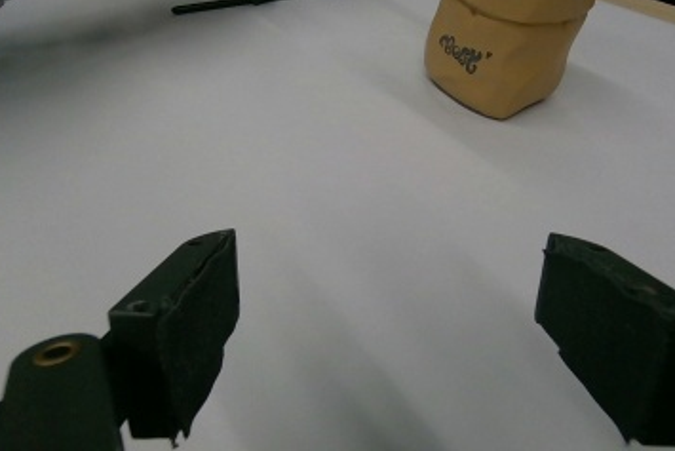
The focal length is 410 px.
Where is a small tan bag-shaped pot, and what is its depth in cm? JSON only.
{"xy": [501, 39], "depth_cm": 21.2}
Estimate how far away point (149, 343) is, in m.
0.064
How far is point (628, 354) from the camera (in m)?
0.072
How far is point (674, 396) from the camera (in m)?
0.067
